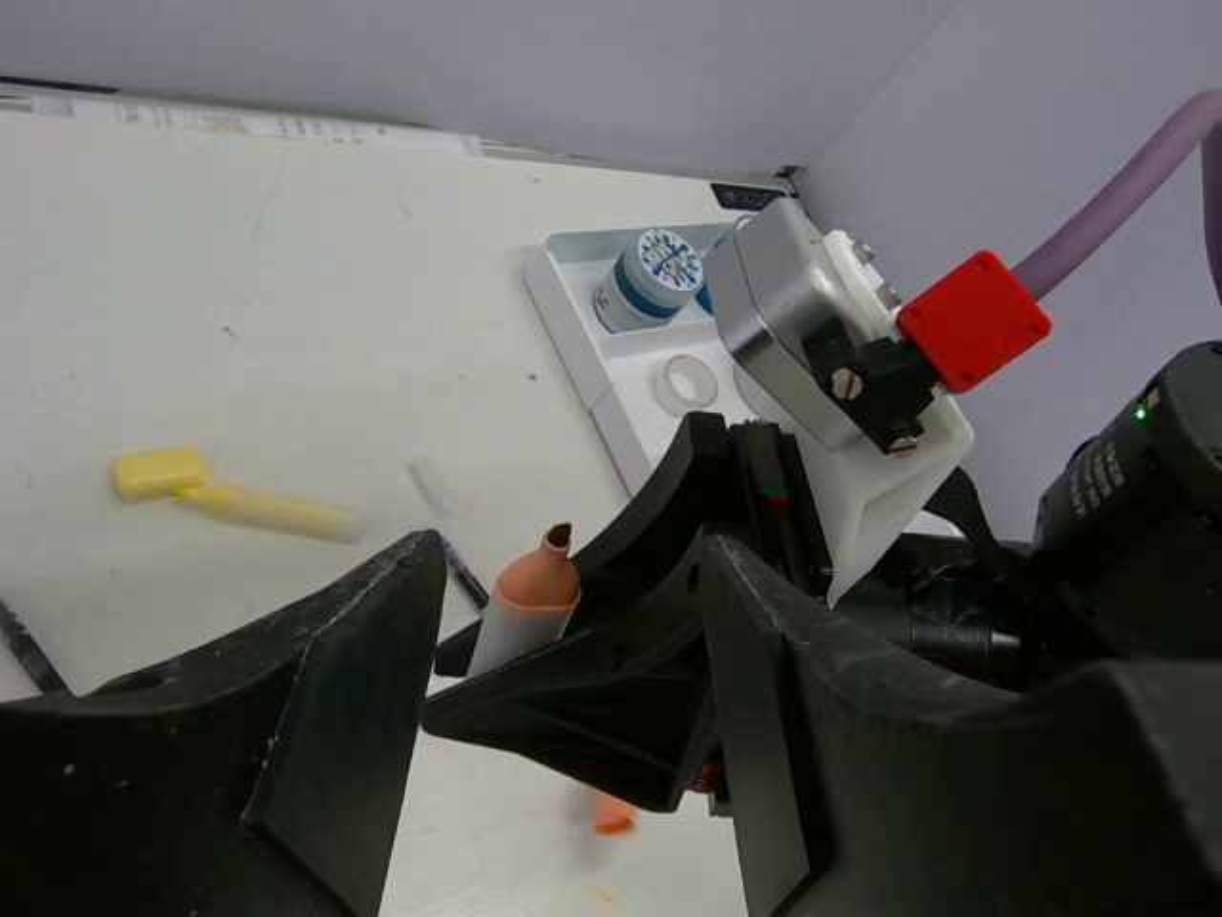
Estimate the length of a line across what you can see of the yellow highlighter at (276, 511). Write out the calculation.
Actual size ≈ 10.1 cm
Endpoints: (178, 491), (361, 529)
Size in pixels = √((361 − 178)² + (529 − 491)²) = 187 px
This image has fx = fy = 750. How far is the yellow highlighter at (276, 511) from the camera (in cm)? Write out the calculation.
Distance = focal length × actual size ÷ size in pixels = 750 × 10.1 ÷ 187 = 40.5 cm
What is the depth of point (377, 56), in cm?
56.8
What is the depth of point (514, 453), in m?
0.525
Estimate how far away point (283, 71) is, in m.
0.554
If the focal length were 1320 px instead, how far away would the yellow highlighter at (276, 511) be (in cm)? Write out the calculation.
Distance = focal length × actual size ÷ size in pixels = 1320 × 10.1 ÷ 187 = 71.3 cm
